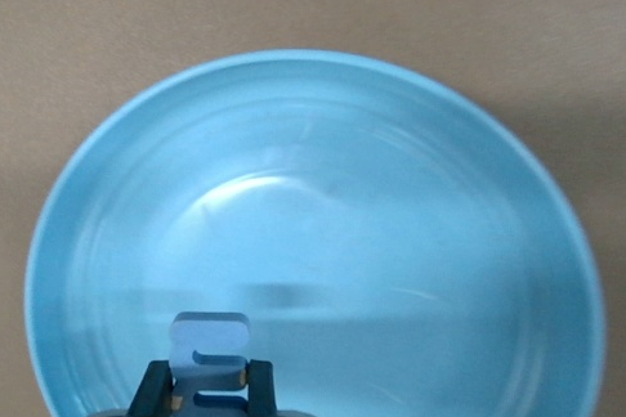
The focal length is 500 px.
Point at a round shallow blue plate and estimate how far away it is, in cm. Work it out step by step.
Location: (326, 196)
Endpoints: (41, 214), (603, 318)
Span in pixels = √((603 − 41)² + (318 − 214)²) = 572 px
Actual span ≈ 18.8 cm
Depth = focal length × actual span ÷ span in pixels = 500 × 18.8 ÷ 572 = 16.4 cm
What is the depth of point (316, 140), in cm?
17.8
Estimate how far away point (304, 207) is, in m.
0.185
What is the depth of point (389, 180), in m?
0.176
